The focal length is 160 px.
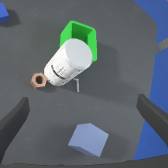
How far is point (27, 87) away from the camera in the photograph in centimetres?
35.5

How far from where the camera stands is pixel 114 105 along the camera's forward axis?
467 mm

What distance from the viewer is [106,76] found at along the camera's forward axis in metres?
0.48

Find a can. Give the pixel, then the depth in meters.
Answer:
(68, 62), 0.287 meters

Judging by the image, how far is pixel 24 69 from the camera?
36.3 centimetres

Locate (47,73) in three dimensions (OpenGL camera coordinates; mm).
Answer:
(-83, 23, -362)

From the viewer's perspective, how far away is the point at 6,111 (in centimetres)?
31.5

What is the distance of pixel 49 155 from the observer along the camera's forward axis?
334 mm

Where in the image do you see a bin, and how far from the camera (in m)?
(81, 34), 0.455 m

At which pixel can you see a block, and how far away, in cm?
(88, 140), 33.2 cm

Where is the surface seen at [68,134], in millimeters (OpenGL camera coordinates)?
(-36, -121, -372)

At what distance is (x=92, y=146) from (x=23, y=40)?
0.30m

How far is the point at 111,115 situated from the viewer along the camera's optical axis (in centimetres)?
45.3

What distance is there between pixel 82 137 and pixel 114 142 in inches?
5.63

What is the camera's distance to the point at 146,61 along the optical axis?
62.0 centimetres

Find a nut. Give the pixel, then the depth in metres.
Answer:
(41, 78), 0.369 metres
